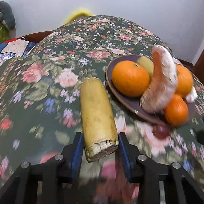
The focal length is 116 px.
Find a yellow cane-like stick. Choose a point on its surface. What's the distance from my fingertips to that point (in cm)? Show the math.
Where the fingertips would meet: pixel (100, 136), depth ≈ 13.1 cm
Yellow cane-like stick: pixel (97, 115), depth ≈ 11.9 cm
Ahead = object depth − fingertip depth = 11.9 − 13.1 = -1.2 cm
Right of the fingertips ≈ -0.3 cm
Down from the fingertips ≈ -2.6 cm
Distance = √(ahead² + right² + down²) = √((-1.2)² + (-0.3)² + (-2.6)²) = 2.9 cm
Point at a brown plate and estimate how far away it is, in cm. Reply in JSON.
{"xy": [121, 96], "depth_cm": 17.4}
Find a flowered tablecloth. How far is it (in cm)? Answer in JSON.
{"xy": [29, 90], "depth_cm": 15.9}
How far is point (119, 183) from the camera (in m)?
0.099
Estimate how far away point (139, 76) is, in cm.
16.1
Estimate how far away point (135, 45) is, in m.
0.344
